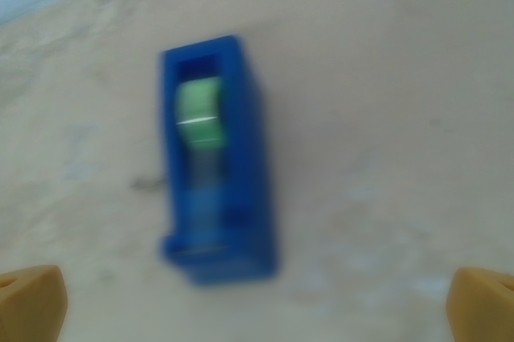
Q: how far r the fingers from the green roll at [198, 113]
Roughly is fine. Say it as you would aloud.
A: one hundred forty-three millimetres
